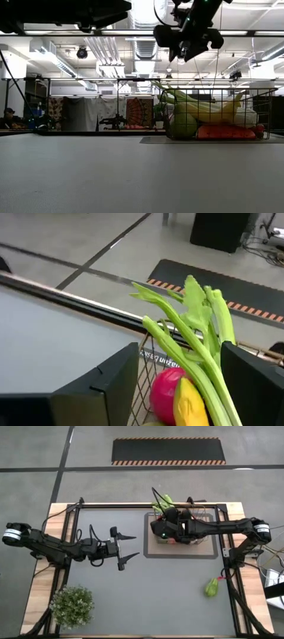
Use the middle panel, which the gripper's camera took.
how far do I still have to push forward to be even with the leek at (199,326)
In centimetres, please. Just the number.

11.4

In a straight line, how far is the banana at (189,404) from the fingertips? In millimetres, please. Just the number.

100

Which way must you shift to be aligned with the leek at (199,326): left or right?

right

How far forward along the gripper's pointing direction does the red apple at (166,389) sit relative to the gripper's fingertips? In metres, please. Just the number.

0.112

